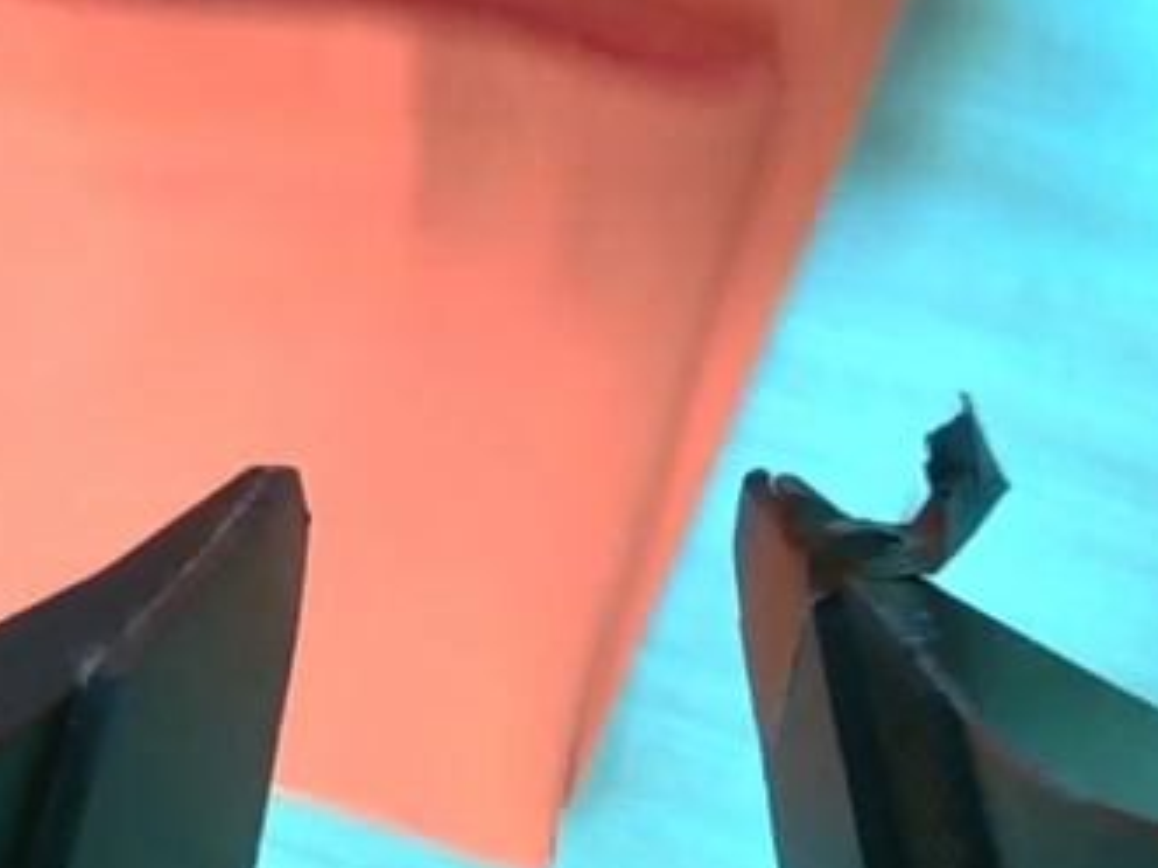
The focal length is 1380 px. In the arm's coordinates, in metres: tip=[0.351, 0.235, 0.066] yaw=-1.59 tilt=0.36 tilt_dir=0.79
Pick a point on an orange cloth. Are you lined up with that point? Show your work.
Orange cloth: at (96, 1)
Where the gripper would land: (598, 304)
Error right in the image ≈ -0.058 m
Error up in the image ≈ 0.040 m
Image right, in the arm's axes = (cos(yaw), sin(yaw)) = (cos(-1.59), sin(-1.59)) = (-0.019, -1.000)
Image up, in the arm's axes = (-sin(yaw), cos(yaw)) = (1.000, -0.019)
Move = error right × image right + error up × image up = -0.058 × (-0.019, -1.000) + 0.040 × (1.000, -0.019) = (0.041, 0.057) m
Goal = tip + move = (0.351, 0.235) + (0.041, 0.057) = (0.392, 0.292) m
Length of the move = √(0.041² + 0.057²) = 0.070 m
Lined up (within 0.02 m)? 0.070 ≥ 0.02, so no
